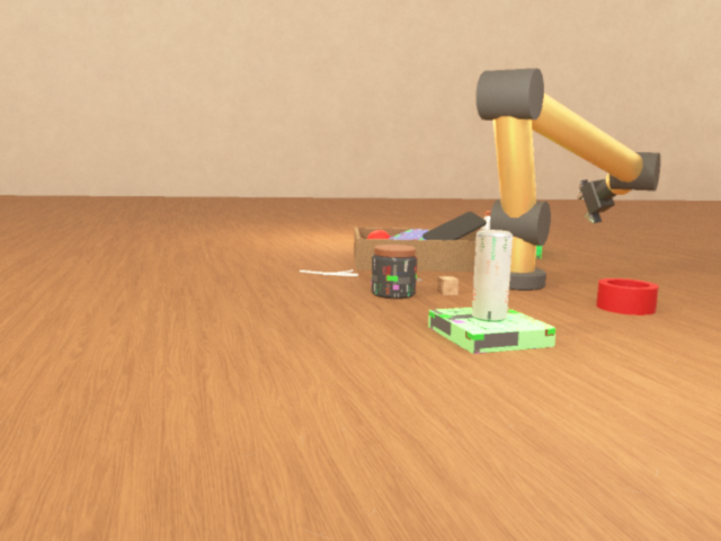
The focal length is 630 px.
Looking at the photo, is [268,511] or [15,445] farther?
[15,445]

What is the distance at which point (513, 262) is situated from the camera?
52.98 inches

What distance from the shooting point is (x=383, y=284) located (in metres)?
1.211

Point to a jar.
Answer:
(393, 272)

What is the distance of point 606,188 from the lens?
5.452 ft

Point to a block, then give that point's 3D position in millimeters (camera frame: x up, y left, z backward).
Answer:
[447,285], at (-31, -175, -1264)

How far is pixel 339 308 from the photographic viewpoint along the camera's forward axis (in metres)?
1.132

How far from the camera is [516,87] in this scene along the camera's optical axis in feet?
3.835

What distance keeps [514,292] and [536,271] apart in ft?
0.321

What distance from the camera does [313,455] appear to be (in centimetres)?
57.0

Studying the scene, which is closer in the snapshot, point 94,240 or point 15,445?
point 15,445

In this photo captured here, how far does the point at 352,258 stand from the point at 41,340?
0.921m

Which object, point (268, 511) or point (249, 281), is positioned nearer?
point (268, 511)

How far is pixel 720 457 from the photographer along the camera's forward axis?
58.8cm

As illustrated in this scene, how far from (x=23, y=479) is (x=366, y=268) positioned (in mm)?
1070

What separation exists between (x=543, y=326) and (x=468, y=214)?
755 millimetres

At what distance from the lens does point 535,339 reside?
0.913 meters

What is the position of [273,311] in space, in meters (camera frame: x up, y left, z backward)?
(-0.072, 0.152, -1.095)

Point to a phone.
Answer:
(456,228)

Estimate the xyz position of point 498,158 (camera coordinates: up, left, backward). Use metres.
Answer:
(0.228, -0.281, -1.280)
